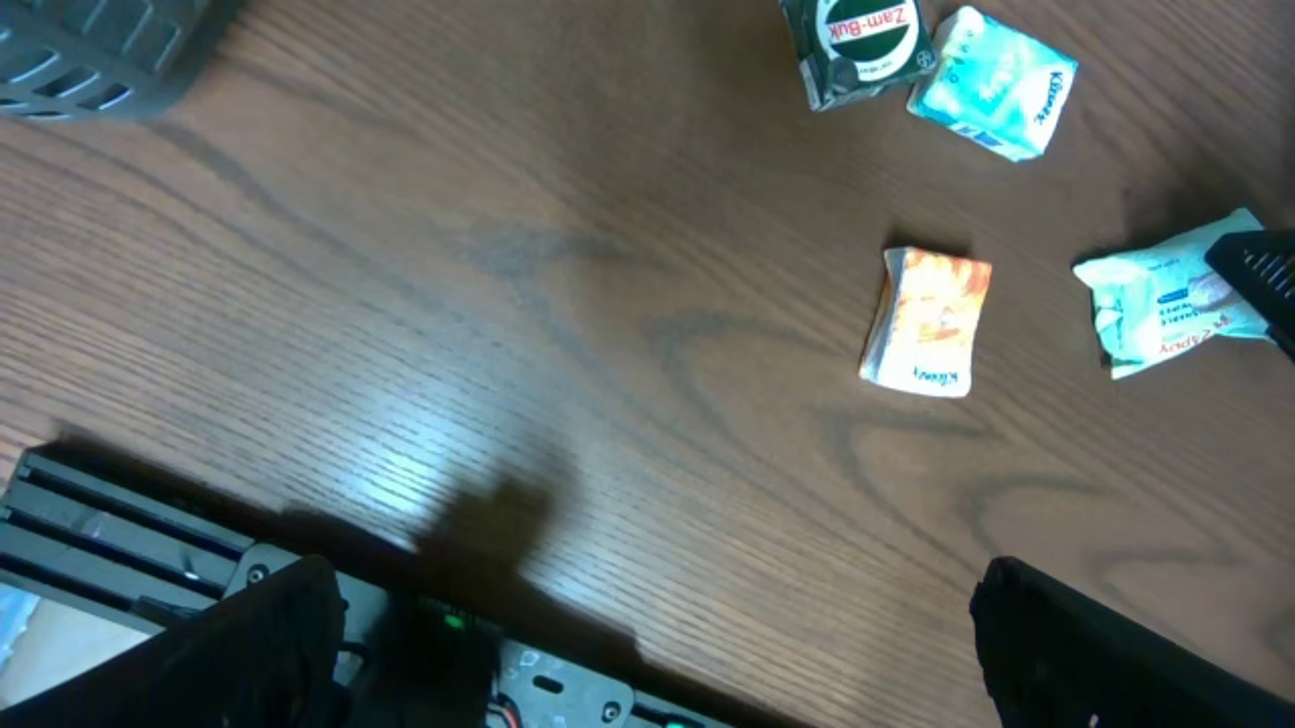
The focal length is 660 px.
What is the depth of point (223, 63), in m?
0.304
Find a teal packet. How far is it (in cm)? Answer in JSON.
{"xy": [996, 92], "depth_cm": 33.8}
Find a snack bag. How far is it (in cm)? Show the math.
Pixel: (1166, 304)
Endpoints: (1166, 243), (1200, 343)
Size in the image = √((1200 - 1166)² + (343 - 243)²) = 106 px
True size ≈ 6.1 cm
Distance = focal length × true size / size in the image = 660 × 6.1 / 106 = 38.0 cm
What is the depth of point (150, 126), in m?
0.301
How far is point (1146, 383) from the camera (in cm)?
40.1
